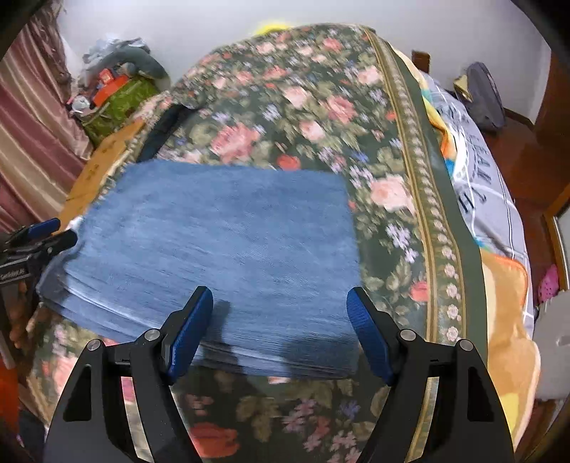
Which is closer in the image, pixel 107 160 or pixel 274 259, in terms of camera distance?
pixel 274 259

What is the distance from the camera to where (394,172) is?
239 millimetres

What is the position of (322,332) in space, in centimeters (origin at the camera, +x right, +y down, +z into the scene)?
(2.6, 5.7, 12.0)

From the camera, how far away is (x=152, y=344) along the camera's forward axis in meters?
0.06

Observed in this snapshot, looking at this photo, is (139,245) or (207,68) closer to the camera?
(139,245)

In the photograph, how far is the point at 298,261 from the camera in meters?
0.15

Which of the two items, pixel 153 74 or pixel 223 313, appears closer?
pixel 223 313

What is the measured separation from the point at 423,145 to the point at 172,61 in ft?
5.71

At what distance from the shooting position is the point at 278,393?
107 millimetres

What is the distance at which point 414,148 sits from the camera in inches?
9.85

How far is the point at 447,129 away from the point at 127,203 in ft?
1.45

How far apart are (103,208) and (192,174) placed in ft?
0.38

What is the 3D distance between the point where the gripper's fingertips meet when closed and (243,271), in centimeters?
3.2

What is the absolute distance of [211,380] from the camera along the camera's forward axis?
10.5cm

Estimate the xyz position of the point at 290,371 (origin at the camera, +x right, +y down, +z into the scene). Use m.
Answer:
(0.007, 0.078, 0.110)

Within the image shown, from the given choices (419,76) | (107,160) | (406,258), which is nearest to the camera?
(406,258)

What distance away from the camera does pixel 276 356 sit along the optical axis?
110 mm

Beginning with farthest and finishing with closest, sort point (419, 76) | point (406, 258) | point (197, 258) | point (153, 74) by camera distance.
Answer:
point (153, 74) > point (419, 76) > point (406, 258) > point (197, 258)

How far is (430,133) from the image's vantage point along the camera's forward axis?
242 millimetres

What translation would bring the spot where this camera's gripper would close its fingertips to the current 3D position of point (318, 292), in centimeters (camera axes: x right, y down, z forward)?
(2.4, -0.1, 0.8)

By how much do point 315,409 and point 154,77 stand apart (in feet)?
6.29

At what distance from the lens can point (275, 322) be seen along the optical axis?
123mm

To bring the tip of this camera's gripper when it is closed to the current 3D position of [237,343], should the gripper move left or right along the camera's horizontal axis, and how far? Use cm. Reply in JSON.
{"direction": "left", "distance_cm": 2.5}

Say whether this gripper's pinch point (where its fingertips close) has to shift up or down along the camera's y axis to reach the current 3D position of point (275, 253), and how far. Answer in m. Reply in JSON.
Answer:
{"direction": "up", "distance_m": 0.025}

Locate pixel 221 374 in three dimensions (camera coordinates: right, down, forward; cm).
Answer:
(-3.4, 8.2, 10.8)

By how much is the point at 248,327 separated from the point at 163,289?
0.07m

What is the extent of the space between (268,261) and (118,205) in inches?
7.11
